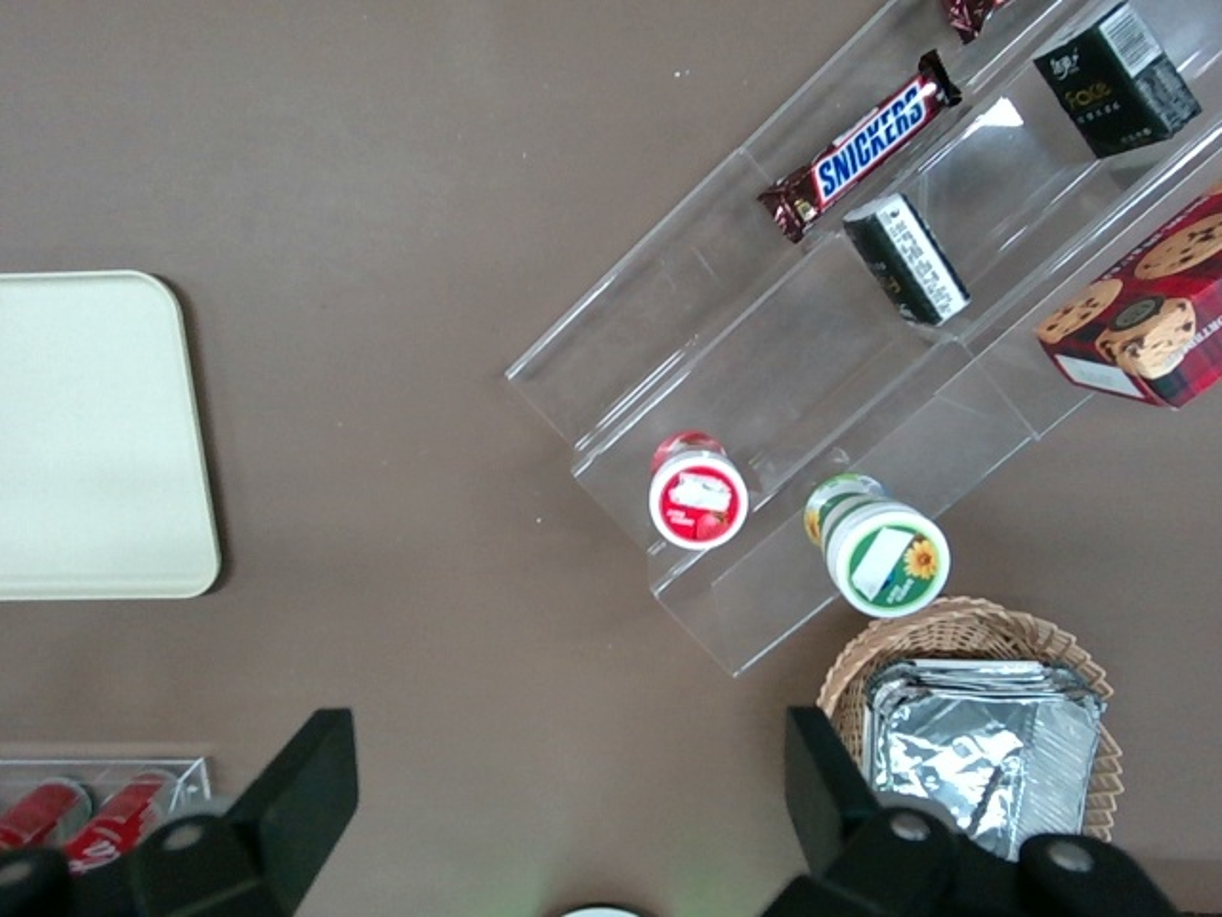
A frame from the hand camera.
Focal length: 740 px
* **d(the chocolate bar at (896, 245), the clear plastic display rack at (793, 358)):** 156mm
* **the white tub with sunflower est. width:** 51mm
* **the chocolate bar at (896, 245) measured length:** 77mm
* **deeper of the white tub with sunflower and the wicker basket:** the wicker basket
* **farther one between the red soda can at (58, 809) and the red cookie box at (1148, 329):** the red soda can
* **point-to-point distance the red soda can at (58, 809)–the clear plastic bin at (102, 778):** 39mm
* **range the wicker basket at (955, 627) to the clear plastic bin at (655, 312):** 341mm
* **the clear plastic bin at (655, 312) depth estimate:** 554mm
